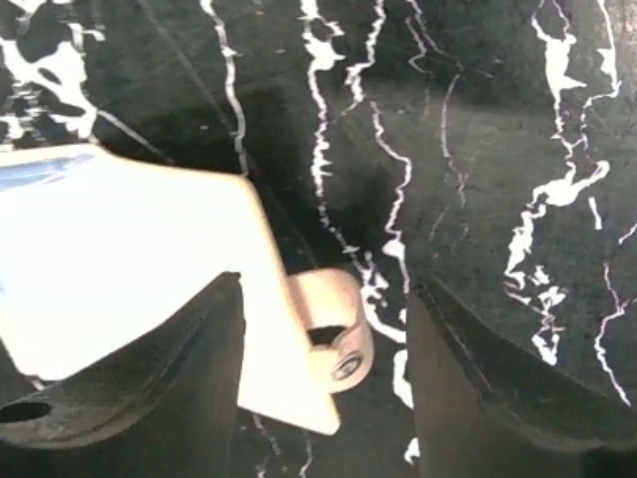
How far is the spot at (331, 58) from where the picture was taken in centimeters?

19.5 cm

How far is the spot at (472, 46) from where the picture was taken in centimeters?

18.2 cm

How far is the spot at (137, 19) from where the picture was taken in centimeters?

20.3 cm

How far is the spot at (441, 461) from where the picture was taken in centimeters?

9.5 cm

How far is the spot at (318, 40) from where the picture was taken in centimeters?

19.2 cm

How far is the spot at (74, 318) from where the picture was taken in centimeters?

27.4 cm

Determine whether the spot at (497, 282) is located at a distance greater than 54 cm from the camera. (Y/N)

N

